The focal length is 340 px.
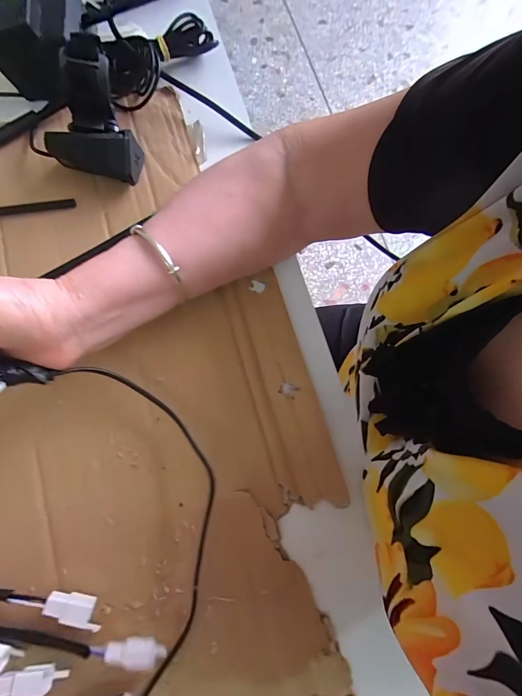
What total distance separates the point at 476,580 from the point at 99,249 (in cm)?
33.1

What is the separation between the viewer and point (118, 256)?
0.225m

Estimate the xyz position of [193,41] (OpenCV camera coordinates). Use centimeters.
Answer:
(-6.6, -29.9, 33.4)

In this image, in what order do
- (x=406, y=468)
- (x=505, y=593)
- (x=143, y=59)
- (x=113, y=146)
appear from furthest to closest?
(x=143, y=59) > (x=113, y=146) > (x=406, y=468) > (x=505, y=593)

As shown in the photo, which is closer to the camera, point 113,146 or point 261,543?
point 261,543

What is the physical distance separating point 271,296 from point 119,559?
23.4 centimetres

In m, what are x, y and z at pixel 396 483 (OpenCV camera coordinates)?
(0.084, 0.084, 0.211)

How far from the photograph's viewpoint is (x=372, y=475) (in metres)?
0.239

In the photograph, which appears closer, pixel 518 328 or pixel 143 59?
pixel 518 328

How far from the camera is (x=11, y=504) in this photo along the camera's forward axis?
0.861 feet

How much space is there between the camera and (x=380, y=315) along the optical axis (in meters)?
0.268

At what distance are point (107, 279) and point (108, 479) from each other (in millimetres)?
151

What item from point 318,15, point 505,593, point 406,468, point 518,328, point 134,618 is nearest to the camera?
point 505,593

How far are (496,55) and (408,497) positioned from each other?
241mm

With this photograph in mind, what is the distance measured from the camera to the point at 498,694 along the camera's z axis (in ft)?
0.402

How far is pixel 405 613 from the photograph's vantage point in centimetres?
17.3

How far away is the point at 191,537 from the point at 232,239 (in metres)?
0.219

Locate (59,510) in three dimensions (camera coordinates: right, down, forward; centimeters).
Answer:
(-15.3, 12.3, 26.1)

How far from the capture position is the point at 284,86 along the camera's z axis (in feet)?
4.260

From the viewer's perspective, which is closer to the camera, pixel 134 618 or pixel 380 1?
pixel 134 618

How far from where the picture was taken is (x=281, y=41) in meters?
1.351

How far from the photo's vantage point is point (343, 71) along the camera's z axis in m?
1.319

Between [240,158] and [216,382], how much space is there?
16.7cm
